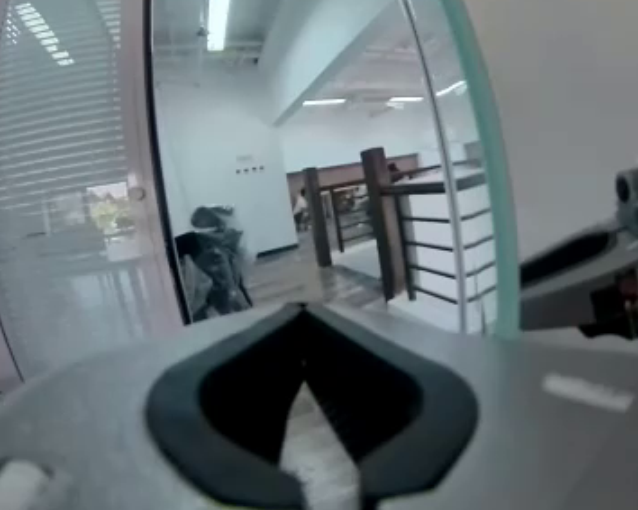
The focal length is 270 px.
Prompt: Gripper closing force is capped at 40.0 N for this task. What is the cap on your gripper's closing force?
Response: 40.0 N

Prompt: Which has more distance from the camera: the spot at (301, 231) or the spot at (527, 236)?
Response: Farther: the spot at (301, 231)

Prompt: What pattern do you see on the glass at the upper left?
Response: It shows a pattern of horizontal stripes, like window blinds.

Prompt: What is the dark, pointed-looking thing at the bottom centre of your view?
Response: It looks like the black jaws of my gripper.

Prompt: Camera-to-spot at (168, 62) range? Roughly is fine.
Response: That's 3.0 m.

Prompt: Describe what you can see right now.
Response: Beyond my black gripper and a grey surface, a glass partition opens onto a bright white office space with dark railings, ceiling lights and a dark bundled object on the floor.

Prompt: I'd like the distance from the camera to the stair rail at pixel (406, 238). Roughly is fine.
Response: 1.9 m from the camera.

